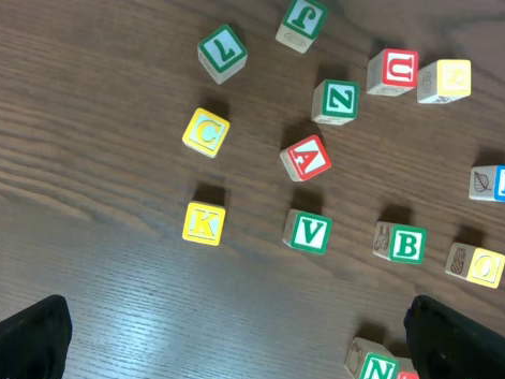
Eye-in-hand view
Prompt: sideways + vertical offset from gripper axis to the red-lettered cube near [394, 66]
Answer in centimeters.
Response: 13.1 cm to the right, then 4.1 cm up

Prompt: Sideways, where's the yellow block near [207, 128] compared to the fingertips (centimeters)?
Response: 2.2 cm to the left

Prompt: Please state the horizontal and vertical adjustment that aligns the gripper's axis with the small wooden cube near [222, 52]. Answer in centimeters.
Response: 1.0 cm to the left, then 5.1 cm up

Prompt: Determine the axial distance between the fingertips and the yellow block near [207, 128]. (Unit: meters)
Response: roughly 0.200 m

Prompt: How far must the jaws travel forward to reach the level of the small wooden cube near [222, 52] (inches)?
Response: roughly 8.9 in

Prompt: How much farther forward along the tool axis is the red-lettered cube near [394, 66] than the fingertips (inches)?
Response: roughly 9.2 in

